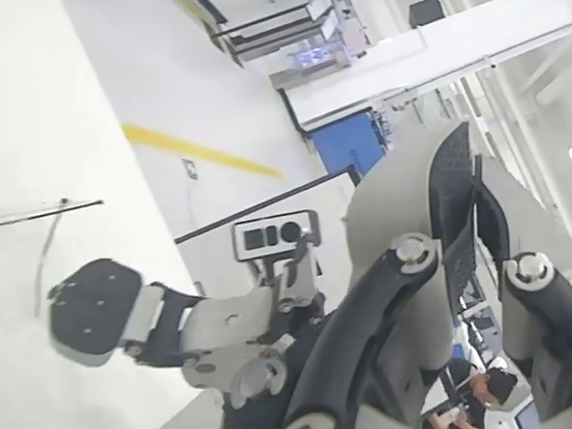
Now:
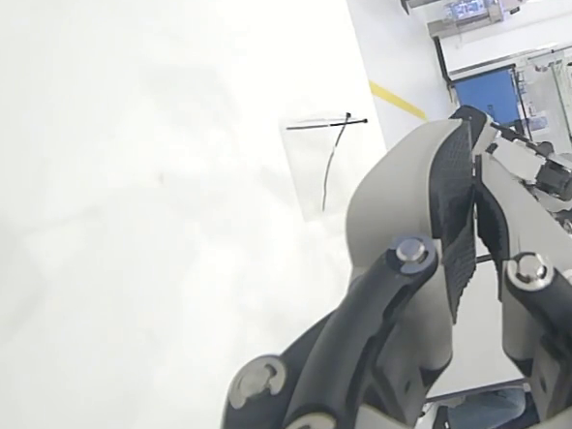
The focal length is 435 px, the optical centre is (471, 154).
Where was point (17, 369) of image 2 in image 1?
out of view
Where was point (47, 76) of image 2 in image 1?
out of view
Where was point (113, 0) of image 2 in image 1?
out of view
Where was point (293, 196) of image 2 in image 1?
out of view
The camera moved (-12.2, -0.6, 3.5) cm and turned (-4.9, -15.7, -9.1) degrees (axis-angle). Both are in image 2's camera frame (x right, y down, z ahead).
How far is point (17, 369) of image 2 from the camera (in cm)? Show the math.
Match in image 1: out of view, so can't triangulate
Depth ~ 15.7 cm
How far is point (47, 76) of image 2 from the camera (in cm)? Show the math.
Match in image 1: out of view, so can't triangulate
Depth ~ 19.7 cm
